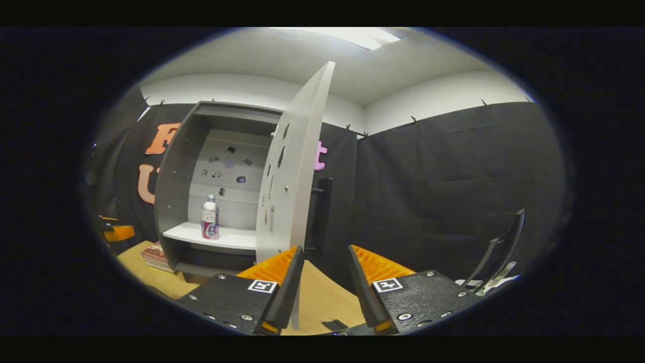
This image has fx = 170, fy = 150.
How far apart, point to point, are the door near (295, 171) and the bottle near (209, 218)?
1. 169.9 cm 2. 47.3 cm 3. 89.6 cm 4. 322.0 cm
2. 47.3 cm
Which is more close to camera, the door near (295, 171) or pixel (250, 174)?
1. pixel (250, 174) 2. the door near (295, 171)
2. the door near (295, 171)
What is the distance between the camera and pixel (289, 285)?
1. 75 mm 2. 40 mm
1. 75 mm
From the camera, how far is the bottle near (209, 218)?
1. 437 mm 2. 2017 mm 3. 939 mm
1. 437 mm
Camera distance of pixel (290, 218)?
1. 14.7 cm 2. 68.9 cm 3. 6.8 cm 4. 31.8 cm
1. 14.7 cm
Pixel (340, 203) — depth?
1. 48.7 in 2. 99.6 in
1. 48.7 in
